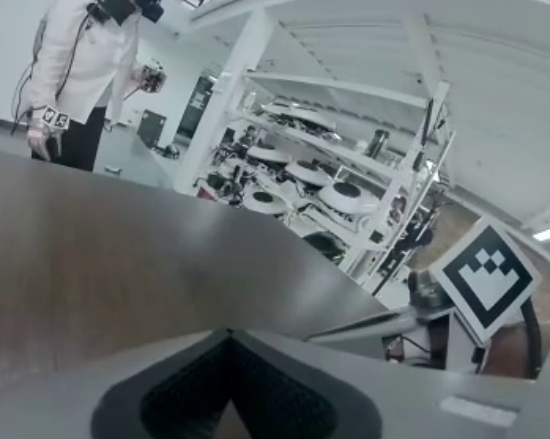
Comparing how far the spot at (286, 110) and the spot at (180, 219) are from the camera, the nearer is the spot at (180, 219).
The vector from the spot at (118, 348) to the spot at (327, 71) has a length of 4.29 metres.
Between the spot at (118, 348) and the spot at (317, 8), the lens is nearest to the spot at (118, 348).
The camera is separated from the spot at (167, 290) by 0.23 metres.
Of the spot at (327, 71) and the spot at (275, 76), the more remote from the camera is the spot at (327, 71).
The direct distance between the spot at (275, 76) and the spot at (286, 110) works out to 0.35 metres.
